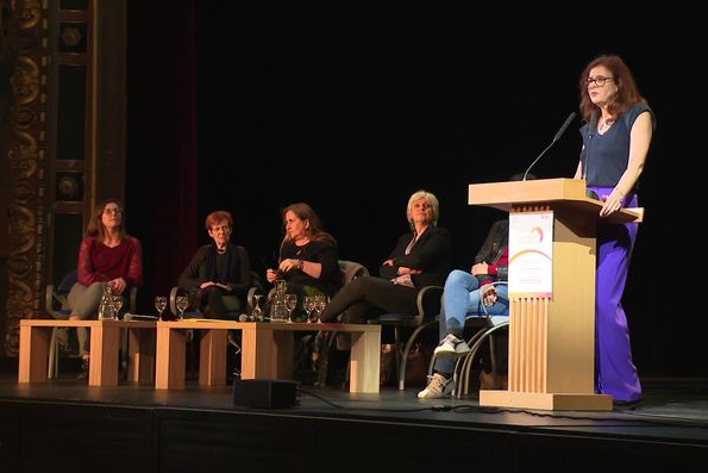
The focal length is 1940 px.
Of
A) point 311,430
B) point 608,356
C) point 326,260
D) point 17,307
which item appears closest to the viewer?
point 311,430

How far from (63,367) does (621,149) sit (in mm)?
5875

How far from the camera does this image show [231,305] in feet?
33.7

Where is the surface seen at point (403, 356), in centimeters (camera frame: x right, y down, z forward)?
(24, 57, 913)

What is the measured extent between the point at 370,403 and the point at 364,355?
1.61 meters

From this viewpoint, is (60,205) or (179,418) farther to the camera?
(60,205)

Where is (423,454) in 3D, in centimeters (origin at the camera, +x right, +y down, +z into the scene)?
(19, 61, 547)

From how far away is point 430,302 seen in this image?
9.31 metres

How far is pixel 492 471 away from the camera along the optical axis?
5224 millimetres

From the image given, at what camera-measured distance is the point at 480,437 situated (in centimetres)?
529

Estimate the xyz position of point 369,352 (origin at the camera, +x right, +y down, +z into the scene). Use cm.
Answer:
(7, 51, 859)

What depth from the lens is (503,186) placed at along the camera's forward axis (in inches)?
252

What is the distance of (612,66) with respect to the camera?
6789 millimetres

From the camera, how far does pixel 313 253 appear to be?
32.7ft

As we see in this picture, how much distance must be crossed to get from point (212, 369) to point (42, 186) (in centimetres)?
328

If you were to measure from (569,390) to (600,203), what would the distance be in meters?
0.63

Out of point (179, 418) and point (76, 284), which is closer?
point (179, 418)

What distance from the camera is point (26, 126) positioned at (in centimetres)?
1218

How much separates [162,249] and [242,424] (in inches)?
255

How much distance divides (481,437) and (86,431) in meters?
1.81

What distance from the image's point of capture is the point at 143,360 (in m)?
9.79

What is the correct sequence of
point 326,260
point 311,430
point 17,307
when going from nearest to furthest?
point 311,430 < point 326,260 < point 17,307
